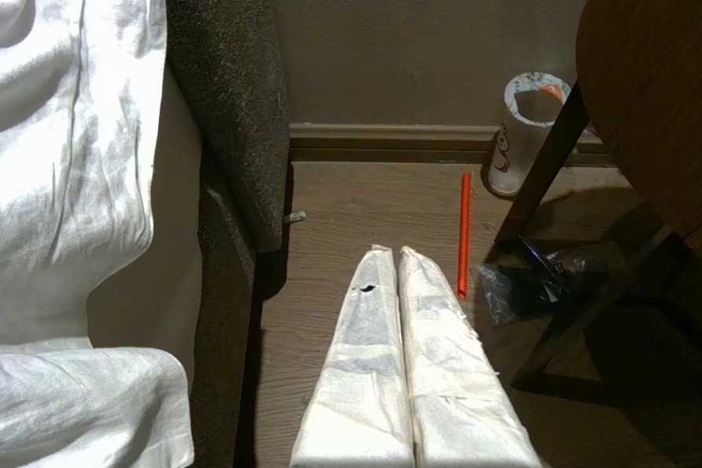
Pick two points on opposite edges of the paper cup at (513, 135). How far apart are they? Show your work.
Real size ≈ 20.0 cm
Edges: (487, 187), (545, 73)
Apparent size = √((545 − 487)² + (187 − 73)²) = 128 px
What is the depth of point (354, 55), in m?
0.70
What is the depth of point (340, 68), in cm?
72.2
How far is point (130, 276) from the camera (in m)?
0.30
